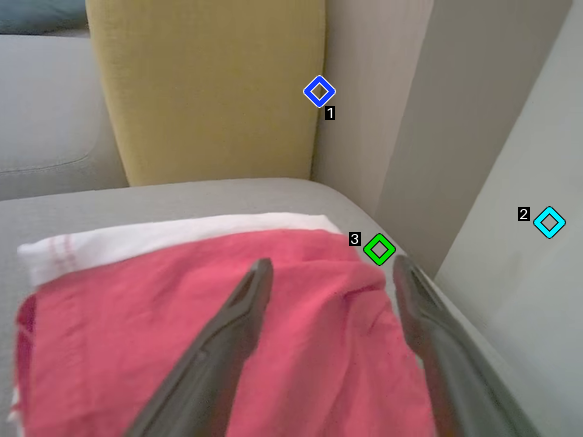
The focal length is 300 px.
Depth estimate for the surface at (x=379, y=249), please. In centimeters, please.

32.8

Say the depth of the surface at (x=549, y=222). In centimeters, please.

40.9

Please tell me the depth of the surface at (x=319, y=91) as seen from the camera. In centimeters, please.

49.3

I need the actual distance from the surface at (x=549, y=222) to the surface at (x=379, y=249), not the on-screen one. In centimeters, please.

30.7

